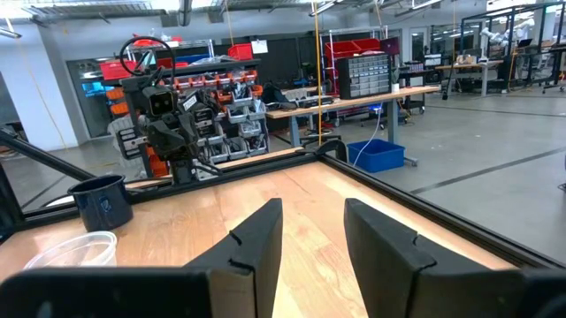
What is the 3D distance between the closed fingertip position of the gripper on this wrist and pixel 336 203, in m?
0.45

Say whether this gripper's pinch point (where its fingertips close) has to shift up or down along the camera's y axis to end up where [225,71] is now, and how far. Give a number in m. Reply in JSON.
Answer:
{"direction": "up", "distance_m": 0.766}

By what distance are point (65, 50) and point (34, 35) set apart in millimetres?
424

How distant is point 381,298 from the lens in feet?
0.25

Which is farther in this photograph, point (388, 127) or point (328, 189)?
point (388, 127)

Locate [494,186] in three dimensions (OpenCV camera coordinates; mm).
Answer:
(1776, 206, 2403)

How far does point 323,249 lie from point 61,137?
5962mm

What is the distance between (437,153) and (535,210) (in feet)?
4.84

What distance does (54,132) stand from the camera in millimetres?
4905

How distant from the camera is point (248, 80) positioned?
2378 mm

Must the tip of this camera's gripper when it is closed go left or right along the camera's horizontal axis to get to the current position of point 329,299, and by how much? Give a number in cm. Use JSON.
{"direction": "right", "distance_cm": 4.0}

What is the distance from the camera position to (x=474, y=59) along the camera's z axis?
5361 millimetres

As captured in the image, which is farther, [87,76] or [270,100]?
[87,76]

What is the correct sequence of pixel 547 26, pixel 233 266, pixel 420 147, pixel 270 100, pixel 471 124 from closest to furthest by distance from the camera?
pixel 233 266 → pixel 270 100 → pixel 420 147 → pixel 471 124 → pixel 547 26

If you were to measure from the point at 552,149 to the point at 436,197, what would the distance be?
1.78 metres

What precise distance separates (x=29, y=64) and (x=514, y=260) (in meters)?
6.37

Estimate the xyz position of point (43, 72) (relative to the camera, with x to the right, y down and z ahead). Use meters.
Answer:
(-3.976, -1.482, 4.695)

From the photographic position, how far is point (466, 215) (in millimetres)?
2059

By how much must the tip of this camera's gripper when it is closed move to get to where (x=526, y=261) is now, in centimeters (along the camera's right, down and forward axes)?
(27.0, 9.6, 22.0)

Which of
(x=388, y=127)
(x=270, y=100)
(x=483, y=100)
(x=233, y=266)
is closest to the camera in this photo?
(x=233, y=266)

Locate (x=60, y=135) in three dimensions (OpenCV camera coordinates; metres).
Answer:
(-3.848, -0.463, 4.885)

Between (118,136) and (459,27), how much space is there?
259.77 inches

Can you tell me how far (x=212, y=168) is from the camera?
2.475 ft

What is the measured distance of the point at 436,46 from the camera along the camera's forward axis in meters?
5.51

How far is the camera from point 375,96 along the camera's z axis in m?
2.81

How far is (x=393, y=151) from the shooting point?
3016 millimetres

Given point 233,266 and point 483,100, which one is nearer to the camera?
point 233,266
